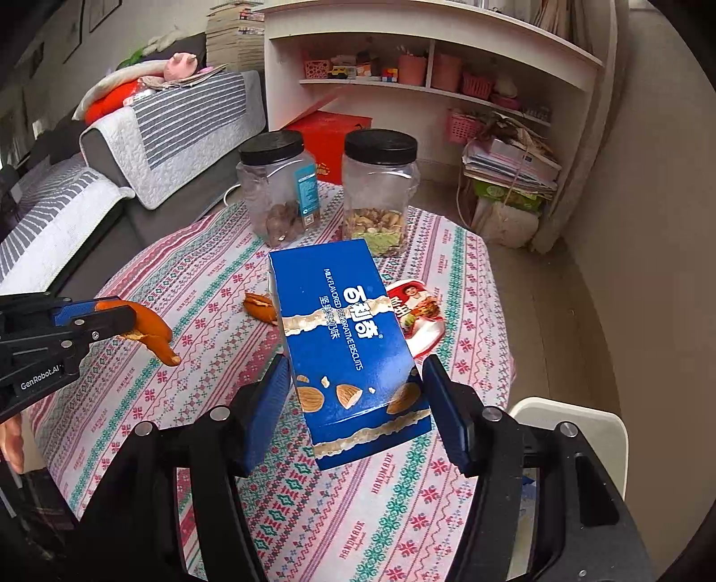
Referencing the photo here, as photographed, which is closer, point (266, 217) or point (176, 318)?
point (176, 318)

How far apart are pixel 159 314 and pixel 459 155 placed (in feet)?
4.015

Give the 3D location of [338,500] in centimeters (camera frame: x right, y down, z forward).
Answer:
(-1.7, 18.3, 19.1)

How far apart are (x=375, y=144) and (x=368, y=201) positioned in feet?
0.246

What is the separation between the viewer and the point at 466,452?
0.216 feet

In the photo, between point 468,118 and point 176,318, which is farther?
point 468,118

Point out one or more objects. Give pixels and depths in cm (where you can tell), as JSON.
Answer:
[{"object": "wrapper", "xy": [418, 313], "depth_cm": 28.0}, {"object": "white chair", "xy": [601, 438]}, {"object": "blue biscuit box", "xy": [344, 340], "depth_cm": 12.2}]

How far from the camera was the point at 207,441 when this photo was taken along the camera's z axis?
62mm

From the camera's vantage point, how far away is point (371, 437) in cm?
10.8

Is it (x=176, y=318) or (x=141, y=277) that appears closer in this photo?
(x=176, y=318)

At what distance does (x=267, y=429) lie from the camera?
84 mm

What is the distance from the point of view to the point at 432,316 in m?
0.265

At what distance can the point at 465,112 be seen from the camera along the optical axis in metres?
0.873

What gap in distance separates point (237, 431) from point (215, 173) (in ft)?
3.435

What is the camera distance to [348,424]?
0.106m

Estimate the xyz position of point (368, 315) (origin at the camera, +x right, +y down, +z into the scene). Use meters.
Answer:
(0.005, 0.011, 0.129)

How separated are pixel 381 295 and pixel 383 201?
0.232 metres

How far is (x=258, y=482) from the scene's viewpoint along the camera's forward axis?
196mm
